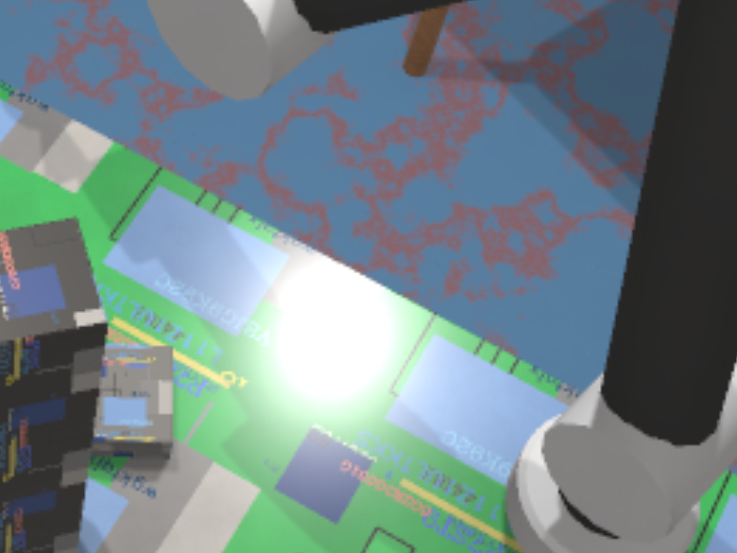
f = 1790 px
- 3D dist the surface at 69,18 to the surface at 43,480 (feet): 4.0
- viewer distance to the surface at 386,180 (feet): 6.5
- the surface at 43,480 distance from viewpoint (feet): 2.9
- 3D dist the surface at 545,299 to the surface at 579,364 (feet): 0.3
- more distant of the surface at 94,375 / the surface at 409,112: surface at 409,112
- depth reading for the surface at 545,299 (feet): 6.3
